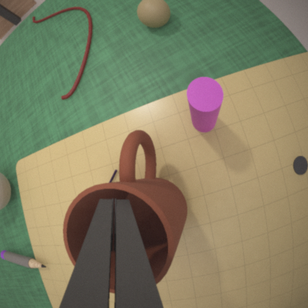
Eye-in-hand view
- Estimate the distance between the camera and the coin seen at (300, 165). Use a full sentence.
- The z-distance from the camera to the coin seen at (300, 165) is 16.1 centimeters.
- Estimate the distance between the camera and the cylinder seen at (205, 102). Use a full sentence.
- The z-distance from the camera to the cylinder seen at (205, 102) is 12.2 centimeters.
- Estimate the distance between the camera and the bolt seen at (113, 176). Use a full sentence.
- The z-distance from the camera to the bolt seen at (113, 176) is 20.4 centimeters.
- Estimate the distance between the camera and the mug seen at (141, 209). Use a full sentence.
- The z-distance from the camera to the mug seen at (141, 209) is 19.3 centimeters.
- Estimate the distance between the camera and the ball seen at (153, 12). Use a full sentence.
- The z-distance from the camera to the ball seen at (153, 12) is 17.7 centimeters.
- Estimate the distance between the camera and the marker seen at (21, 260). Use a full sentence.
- The z-distance from the camera to the marker seen at (21, 260) is 21.4 centimeters.
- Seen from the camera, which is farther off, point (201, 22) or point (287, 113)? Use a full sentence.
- Depth comparison of point (201, 22) and point (287, 113): the farther is point (201, 22).
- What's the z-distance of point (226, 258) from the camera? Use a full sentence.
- Point (226, 258) appears at a camera distance of 17.2 centimeters.
